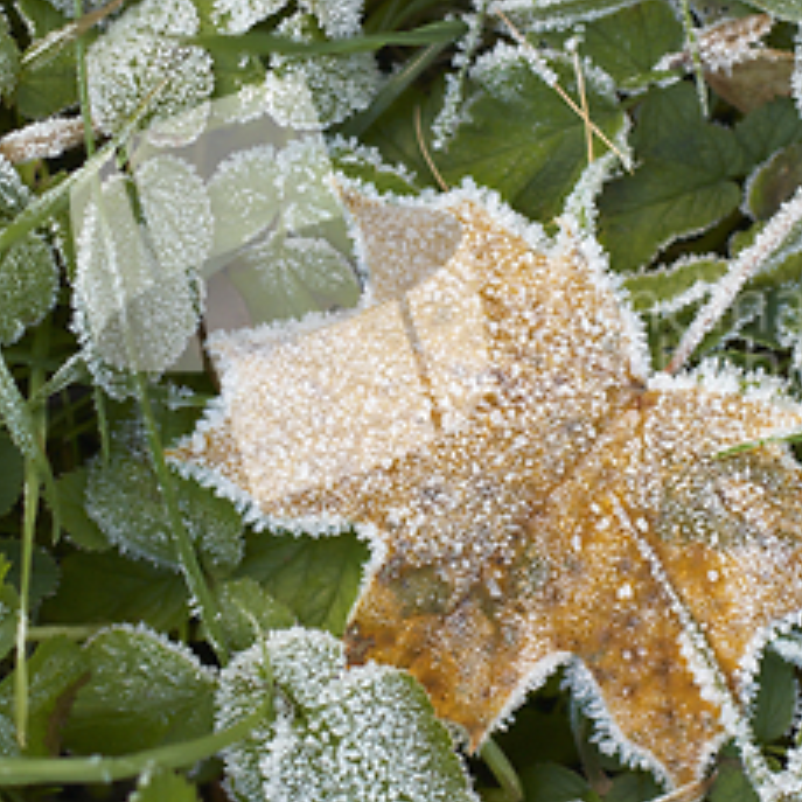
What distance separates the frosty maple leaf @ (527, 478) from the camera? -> That's 9.7 inches.
